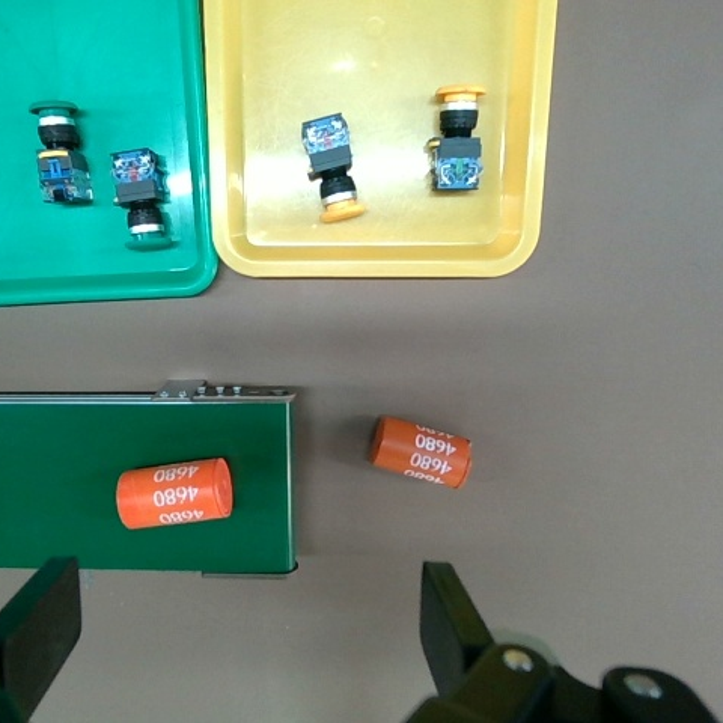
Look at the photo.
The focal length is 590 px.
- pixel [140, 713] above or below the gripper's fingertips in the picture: Below
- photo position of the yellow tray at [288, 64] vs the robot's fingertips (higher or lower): Higher
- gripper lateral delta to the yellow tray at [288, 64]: Right 0.009 m
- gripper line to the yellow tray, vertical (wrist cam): Up 0.268 m
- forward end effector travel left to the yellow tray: 0.344 m
